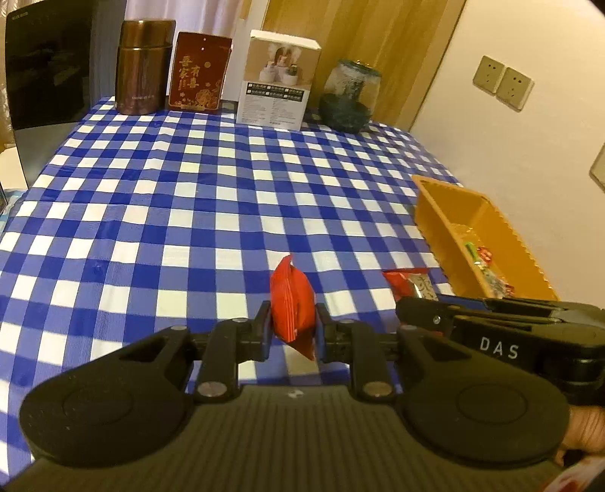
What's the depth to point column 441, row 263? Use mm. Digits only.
358
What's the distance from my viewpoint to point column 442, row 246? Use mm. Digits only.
348
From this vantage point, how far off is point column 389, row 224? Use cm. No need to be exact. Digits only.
40
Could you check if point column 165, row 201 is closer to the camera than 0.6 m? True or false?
True
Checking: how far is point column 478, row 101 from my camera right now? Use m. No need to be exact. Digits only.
0.53
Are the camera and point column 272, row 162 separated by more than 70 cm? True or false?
False
